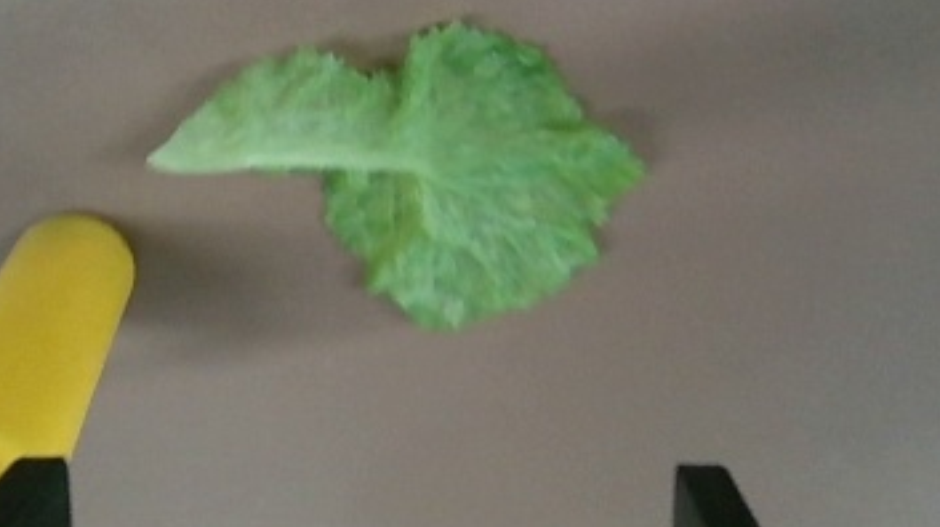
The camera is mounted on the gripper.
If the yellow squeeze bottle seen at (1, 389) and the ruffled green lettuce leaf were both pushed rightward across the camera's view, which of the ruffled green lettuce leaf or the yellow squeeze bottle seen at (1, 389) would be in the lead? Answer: the ruffled green lettuce leaf
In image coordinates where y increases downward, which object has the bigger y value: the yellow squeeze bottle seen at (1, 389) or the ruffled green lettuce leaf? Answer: the yellow squeeze bottle
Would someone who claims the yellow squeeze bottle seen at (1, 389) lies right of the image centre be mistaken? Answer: yes
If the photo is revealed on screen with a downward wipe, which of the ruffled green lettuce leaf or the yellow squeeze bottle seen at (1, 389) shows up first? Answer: the ruffled green lettuce leaf
